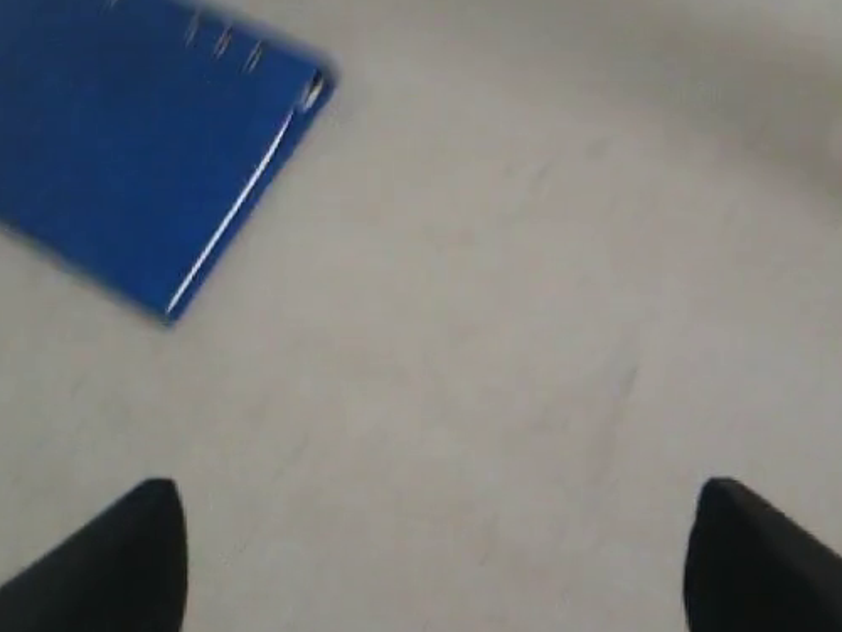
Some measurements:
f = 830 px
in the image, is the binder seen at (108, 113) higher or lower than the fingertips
Higher.
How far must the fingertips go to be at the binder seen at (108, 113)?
Approximately 14.4 inches.
